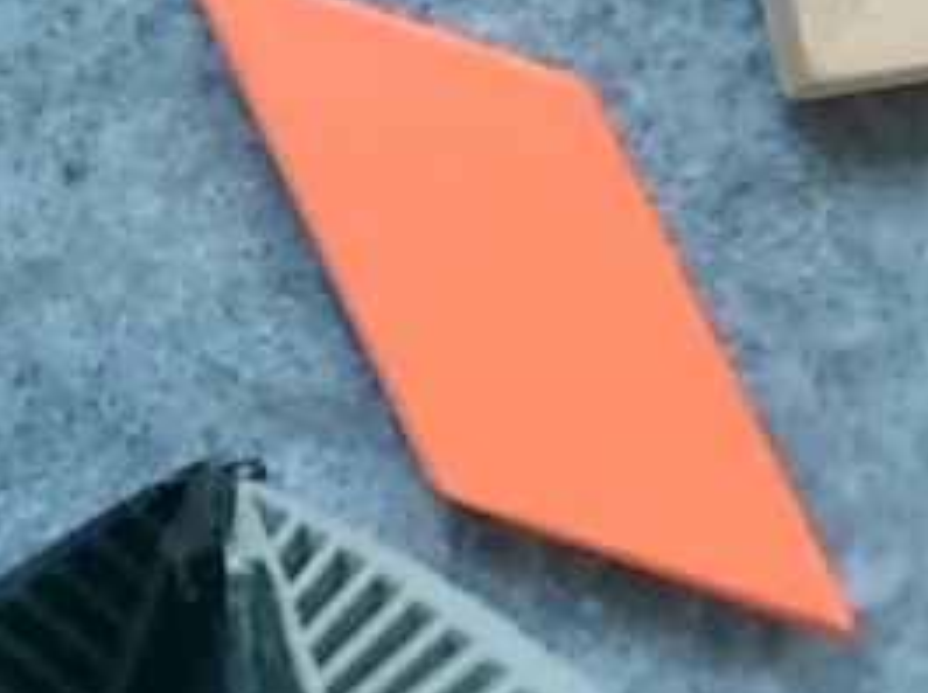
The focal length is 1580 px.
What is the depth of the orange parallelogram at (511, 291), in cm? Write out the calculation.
Actual span ≈ 2.5 cm
Edges: (371, 362), (656, 220)
Apparent span = √((656 − 371)² + (362 − 220)²) = 318 px
Depth = focal length × actual span / apparent span = 1580 × 2.5 / 318 = 12.4 cm
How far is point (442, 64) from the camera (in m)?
0.12
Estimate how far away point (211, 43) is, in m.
0.13
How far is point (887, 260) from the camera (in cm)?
13.1
